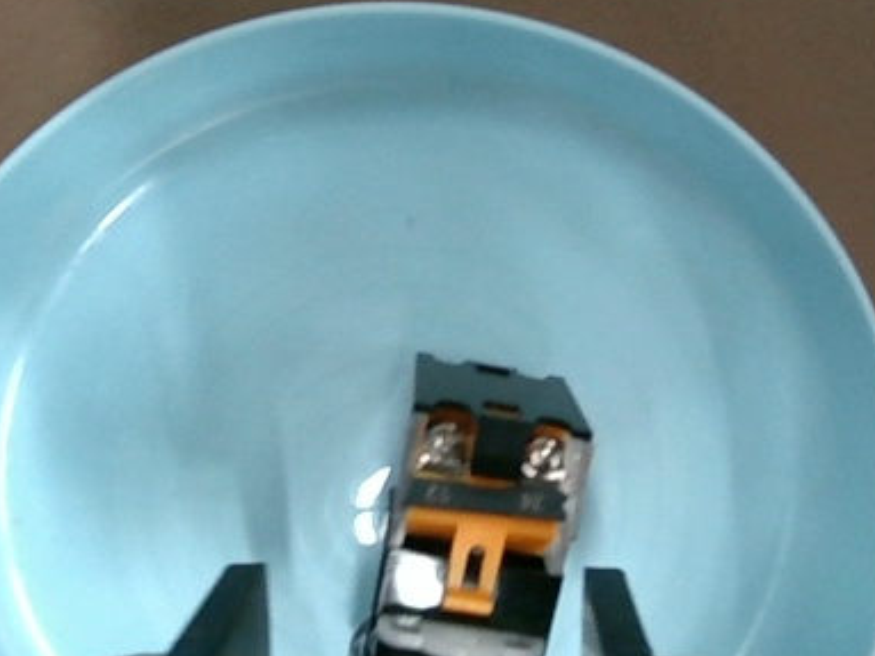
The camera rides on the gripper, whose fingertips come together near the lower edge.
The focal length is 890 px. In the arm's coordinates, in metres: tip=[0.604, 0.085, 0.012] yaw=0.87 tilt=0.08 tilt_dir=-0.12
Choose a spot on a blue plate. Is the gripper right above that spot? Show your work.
Blue plate: at (142, 385)
Going straight down, the gripper lands at: (422, 639)
Offset right in the picture ≈ -0.050 m
Offset up in the picture ≈ 0.048 m
Picture right, in the arm's axes = (cos(yaw), sin(yaw)) = (cos(0.87), sin(0.87)) = (0.645, 0.764)
Picture up, in the arm's axes = (-sin(yaw), cos(yaw)) = (-0.764, 0.645)
Move = offset right · picture right + offset up · picture up = -0.050 · (0.645, 0.764) + 0.048 · (-0.764, 0.645) = (-0.069, -0.007) m
Goal = tip + move = (0.604, 0.085) + (-0.069, -0.007) = (0.535, 0.078) m
Distance to move = √((-0.069)² + (-0.007)²) = 0.069 m
Lined up (within 0.02 m)? 0.069 ≥ 0.02, so no
